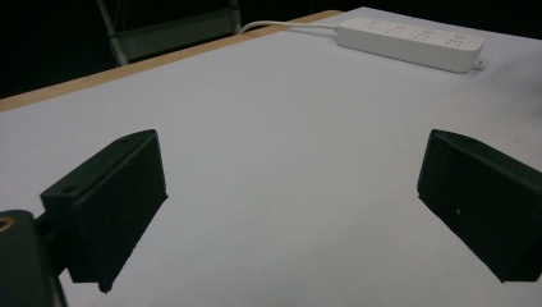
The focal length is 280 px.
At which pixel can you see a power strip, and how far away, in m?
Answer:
column 410, row 39, 0.396 m
